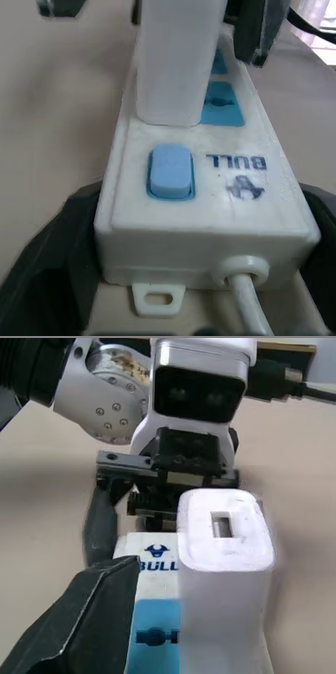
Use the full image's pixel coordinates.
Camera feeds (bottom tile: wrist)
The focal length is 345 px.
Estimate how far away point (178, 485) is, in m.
0.182
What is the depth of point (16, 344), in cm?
20.0
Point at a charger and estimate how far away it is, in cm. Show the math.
Location: (223, 588)
Opposite edges: (180, 589), (269, 587)
Size in the image = √((269 − 180)² + (589 − 587)²) = 89 px
Actual size ≈ 2.5 cm
Distance from the camera = focal length × actual size ÷ size in the image = 345 × 2.5 ÷ 89 = 9.7 cm
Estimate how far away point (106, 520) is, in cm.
16.9
